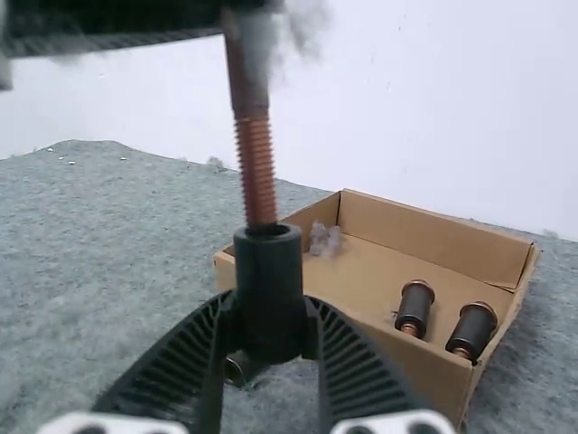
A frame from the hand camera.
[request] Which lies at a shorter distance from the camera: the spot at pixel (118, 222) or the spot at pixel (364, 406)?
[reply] spot at pixel (364, 406)
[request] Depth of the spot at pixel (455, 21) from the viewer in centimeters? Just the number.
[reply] 36.5
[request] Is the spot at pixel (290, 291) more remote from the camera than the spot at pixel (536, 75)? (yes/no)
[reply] No.
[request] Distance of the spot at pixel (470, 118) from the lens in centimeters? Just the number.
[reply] 38.7
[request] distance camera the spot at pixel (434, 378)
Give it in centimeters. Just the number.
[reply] 17.9
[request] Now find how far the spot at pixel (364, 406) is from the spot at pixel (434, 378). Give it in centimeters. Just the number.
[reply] 11.2
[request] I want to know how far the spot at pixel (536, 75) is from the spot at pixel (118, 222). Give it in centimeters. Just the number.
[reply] 39.9
